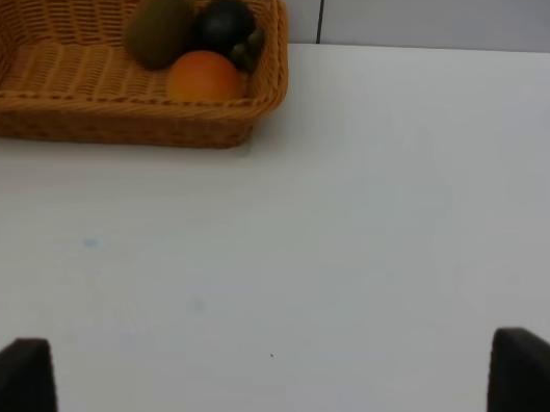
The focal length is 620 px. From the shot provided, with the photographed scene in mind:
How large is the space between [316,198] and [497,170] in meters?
0.18

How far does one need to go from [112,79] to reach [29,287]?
27.4 centimetres

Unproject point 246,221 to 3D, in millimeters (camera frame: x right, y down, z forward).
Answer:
(-24, 13, 544)

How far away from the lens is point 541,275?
51.9 cm

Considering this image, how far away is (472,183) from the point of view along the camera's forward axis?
58.7 centimetres

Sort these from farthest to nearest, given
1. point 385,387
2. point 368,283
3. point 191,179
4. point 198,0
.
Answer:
point 198,0 > point 191,179 > point 368,283 > point 385,387

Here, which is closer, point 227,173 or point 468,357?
point 468,357

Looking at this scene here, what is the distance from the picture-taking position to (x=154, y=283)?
0.49m

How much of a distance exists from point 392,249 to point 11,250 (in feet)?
1.03

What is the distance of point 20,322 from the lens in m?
0.47

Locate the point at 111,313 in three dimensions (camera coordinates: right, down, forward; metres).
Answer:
(-0.124, 0.082, 0.474)

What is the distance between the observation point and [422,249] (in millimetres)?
531

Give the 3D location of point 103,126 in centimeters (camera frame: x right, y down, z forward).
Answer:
(-15.9, -7.4, 57.7)

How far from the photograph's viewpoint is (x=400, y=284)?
0.51m

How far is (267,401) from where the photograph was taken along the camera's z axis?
43.2cm

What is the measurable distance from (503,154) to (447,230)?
0.12m

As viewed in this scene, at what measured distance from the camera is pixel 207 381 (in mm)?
440

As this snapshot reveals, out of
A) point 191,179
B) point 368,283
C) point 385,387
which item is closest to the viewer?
point 385,387

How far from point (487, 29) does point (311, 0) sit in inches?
8.02

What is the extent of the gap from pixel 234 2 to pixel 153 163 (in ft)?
0.67

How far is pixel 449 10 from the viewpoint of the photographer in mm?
715

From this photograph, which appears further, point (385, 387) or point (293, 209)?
point (293, 209)

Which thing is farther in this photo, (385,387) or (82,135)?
(82,135)
